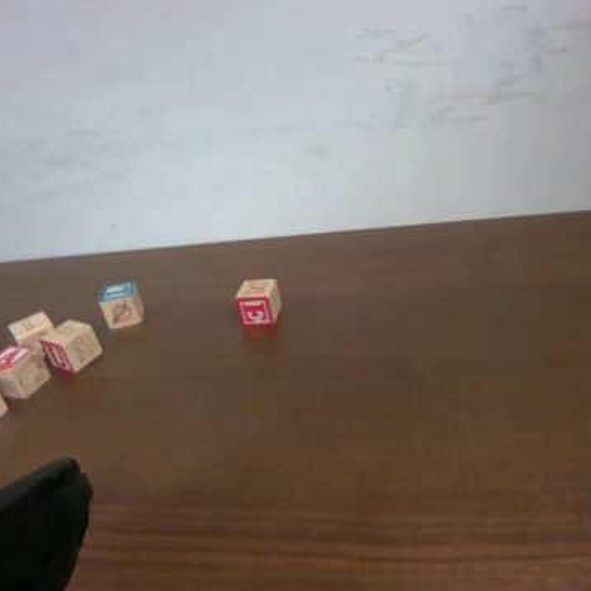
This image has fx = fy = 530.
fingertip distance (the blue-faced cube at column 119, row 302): 44.1 cm
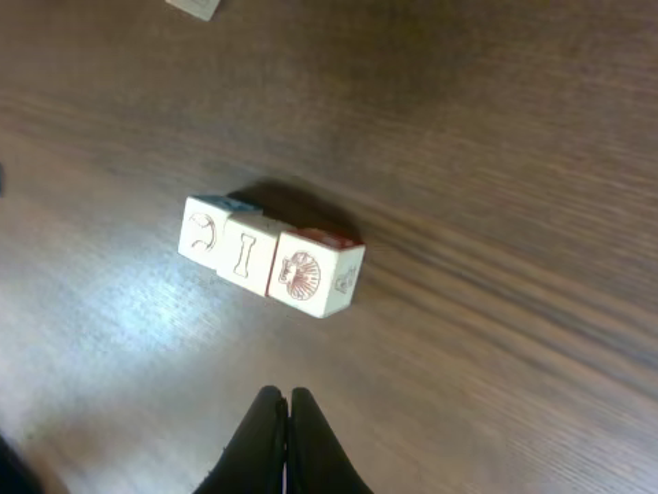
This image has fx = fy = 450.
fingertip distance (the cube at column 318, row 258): 9.4 cm
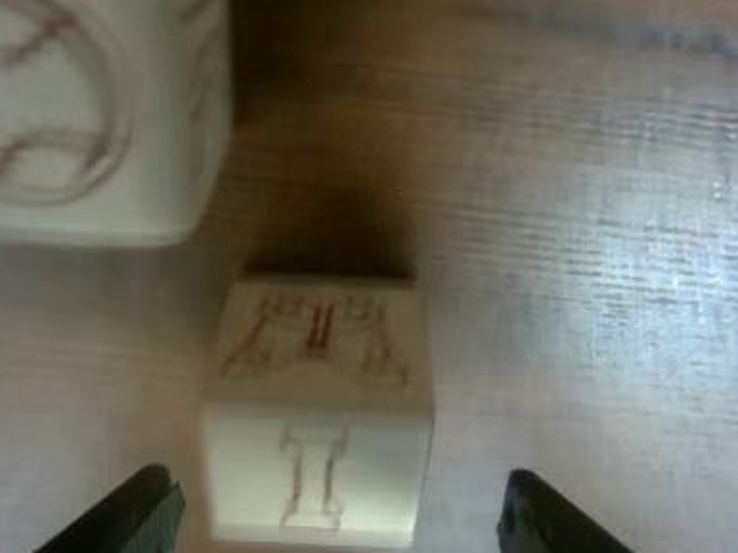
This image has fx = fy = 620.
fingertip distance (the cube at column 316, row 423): 2.0 cm
